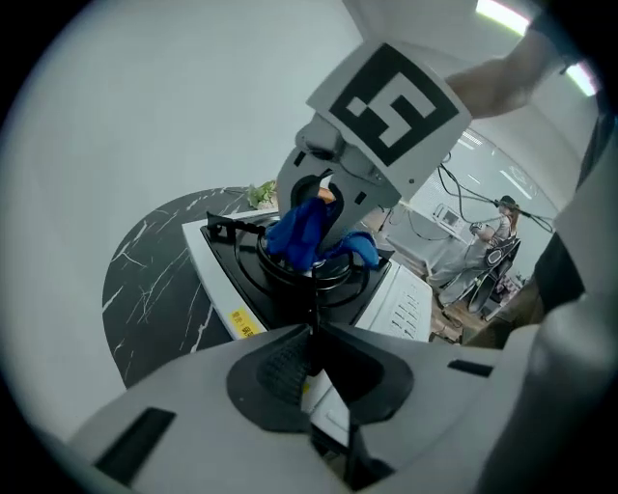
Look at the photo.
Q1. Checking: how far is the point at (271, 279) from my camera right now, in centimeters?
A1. 14.2

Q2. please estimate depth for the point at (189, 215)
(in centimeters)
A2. 32.2

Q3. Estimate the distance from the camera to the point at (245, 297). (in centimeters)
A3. 11.9

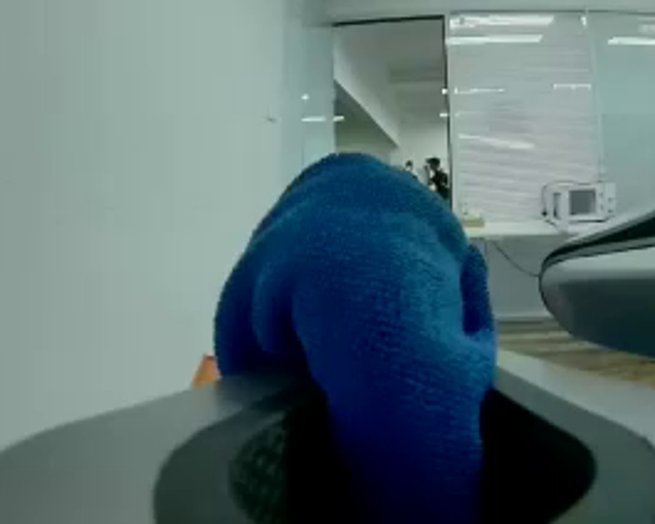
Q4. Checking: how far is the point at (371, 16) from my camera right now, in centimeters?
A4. 237.6

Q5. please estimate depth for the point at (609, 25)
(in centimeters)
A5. 199.1

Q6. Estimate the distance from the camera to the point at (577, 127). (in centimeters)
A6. 226.0

